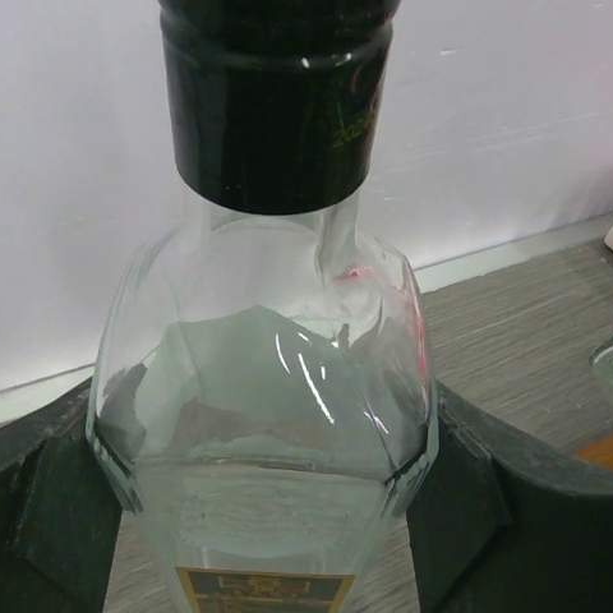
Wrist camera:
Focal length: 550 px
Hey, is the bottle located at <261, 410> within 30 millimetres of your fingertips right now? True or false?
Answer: false
